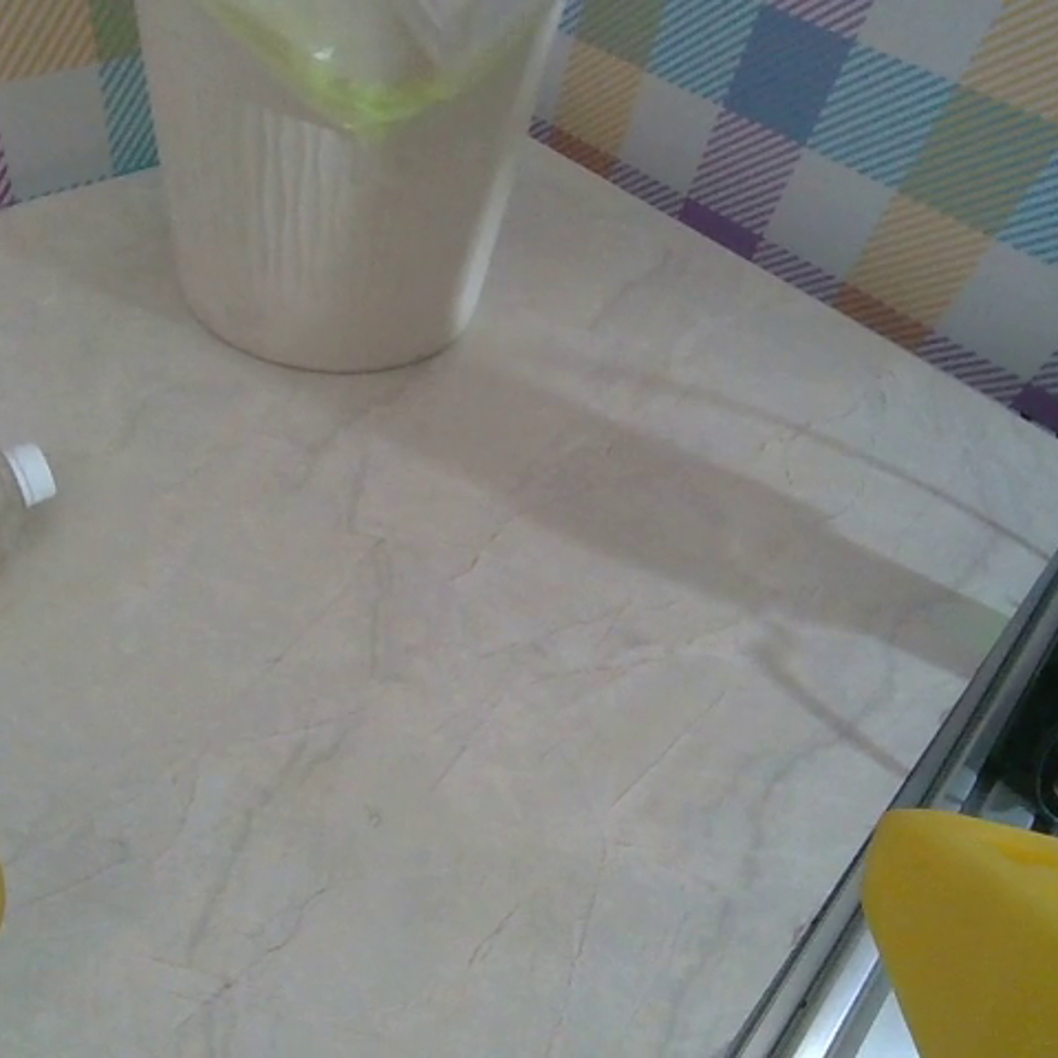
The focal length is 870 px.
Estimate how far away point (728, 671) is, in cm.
46.2
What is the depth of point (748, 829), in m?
0.40
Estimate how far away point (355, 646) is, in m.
0.44
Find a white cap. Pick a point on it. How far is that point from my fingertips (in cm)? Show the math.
Where the fingertips would meet: pixel (431, 859), depth ~ 9.3 cm
White cap: pixel (31, 472), depth ~ 42.9 cm
Forward = object depth - fingertip depth = 42.9 - 9.3 = 33.6 cm
Right of the fingertips ~ -19.6 cm
Down from the fingertips ~ -6.5 cm
Distance = sqrt(forward**2 + right**2 + down**2) = sqrt(33.6**2 + (-19.6)**2 + (-6.5)**2) = 39.4 cm
